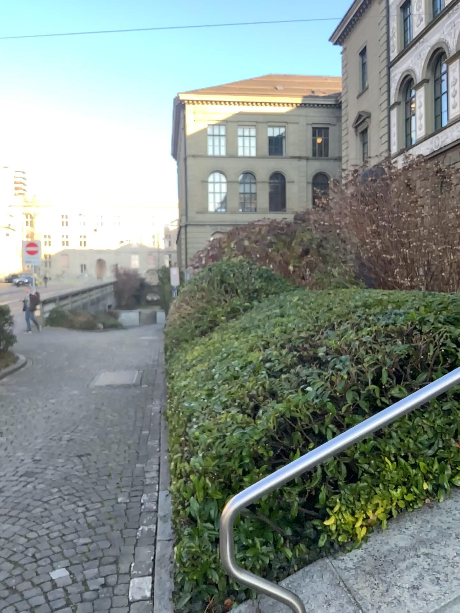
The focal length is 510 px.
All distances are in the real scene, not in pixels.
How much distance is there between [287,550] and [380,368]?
975 millimetres

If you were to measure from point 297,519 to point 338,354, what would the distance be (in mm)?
923

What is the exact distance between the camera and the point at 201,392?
3.59 metres

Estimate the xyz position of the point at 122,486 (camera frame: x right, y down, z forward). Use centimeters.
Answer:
(-88, 154, 424)

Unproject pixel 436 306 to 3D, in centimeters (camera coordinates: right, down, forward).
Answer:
(128, 4, 319)

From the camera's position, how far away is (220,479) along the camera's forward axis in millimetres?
2484

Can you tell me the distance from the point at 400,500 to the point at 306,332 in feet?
4.96

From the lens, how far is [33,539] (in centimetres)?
339

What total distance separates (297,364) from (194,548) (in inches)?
46.0

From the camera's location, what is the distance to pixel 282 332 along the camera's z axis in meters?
4.07

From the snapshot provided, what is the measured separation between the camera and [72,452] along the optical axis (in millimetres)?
4953

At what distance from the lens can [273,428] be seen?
8.03 ft

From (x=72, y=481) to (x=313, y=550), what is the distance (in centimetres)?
255

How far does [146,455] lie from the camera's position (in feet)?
16.2

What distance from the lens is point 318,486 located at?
8.11 feet

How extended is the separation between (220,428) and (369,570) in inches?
37.0

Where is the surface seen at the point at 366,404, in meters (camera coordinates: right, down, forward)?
(0.65, 0.50, 2.43)

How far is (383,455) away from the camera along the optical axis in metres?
2.44
